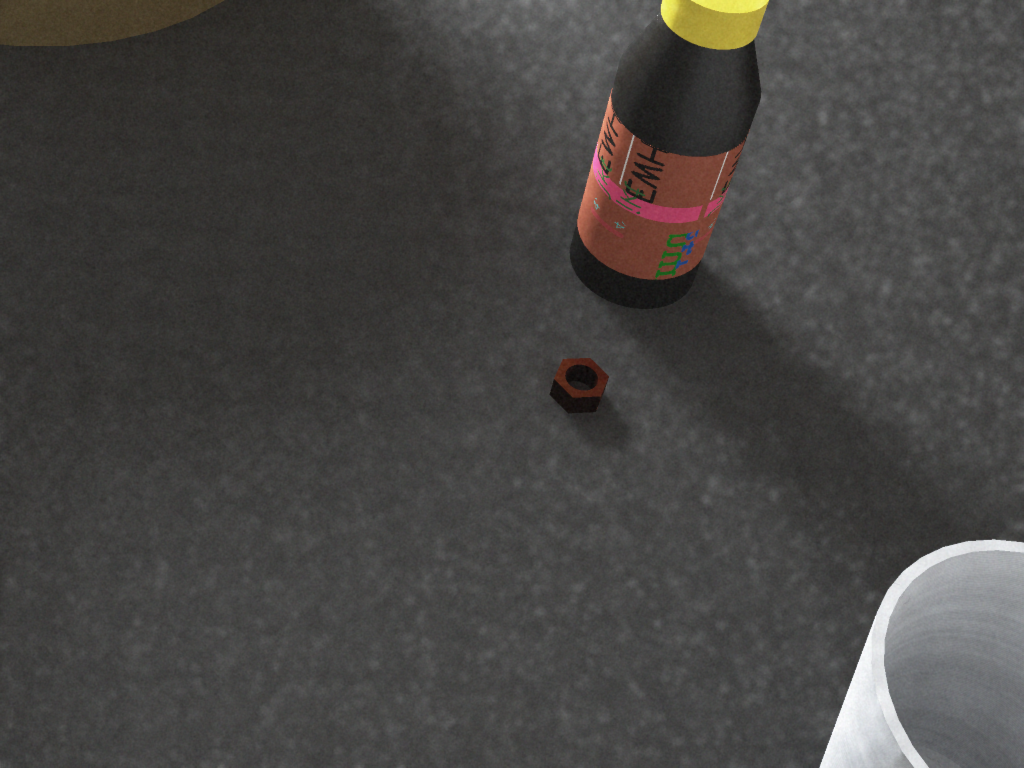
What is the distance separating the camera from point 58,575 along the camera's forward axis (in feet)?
1.316

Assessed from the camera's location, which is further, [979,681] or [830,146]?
[830,146]

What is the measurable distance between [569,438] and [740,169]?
0.508 feet

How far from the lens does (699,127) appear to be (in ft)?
1.437

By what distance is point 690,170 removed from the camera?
17.77 inches

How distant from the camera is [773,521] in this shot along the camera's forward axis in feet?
1.483

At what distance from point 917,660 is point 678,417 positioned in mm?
124

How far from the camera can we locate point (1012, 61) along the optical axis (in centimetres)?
63.0

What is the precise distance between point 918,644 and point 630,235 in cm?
16.9

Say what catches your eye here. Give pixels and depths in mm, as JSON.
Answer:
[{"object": "bottle", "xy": [668, 151], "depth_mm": 446}]

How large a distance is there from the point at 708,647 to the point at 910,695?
5.9cm

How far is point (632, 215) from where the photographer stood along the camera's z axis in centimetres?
47.0

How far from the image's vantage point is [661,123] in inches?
17.32

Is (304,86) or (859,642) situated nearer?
(859,642)

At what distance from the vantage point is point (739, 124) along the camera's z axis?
1.456 ft

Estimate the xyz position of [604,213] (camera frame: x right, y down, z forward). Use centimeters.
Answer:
(3.1, -5.6, 47.8)

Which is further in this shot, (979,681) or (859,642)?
(859,642)

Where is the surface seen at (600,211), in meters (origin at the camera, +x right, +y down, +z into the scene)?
(0.029, -0.057, 0.479)
